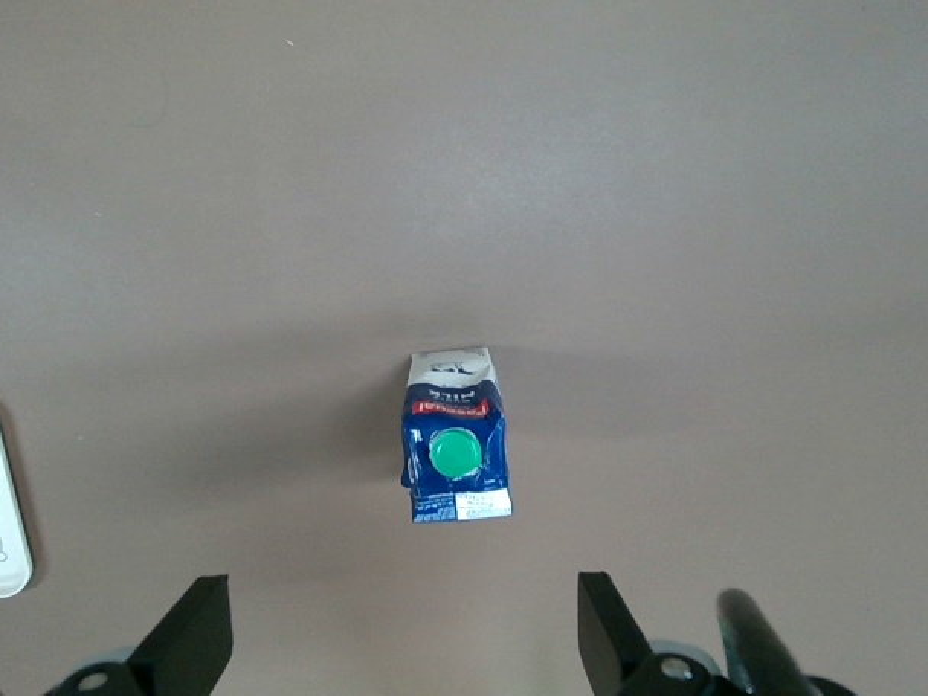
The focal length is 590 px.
Question: fingers to the milk @ column 455, row 443 how far
Report lengths in cm.
Answer: 22.5

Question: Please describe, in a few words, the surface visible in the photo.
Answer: A plain, smooth greyish-beige surface

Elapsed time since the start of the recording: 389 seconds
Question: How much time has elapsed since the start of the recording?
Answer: The elapsed time since the start of the recording is 389 seconds.

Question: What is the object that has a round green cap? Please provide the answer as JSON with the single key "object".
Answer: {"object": "milk carton"}

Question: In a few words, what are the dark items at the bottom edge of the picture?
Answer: The gripper's black fingers

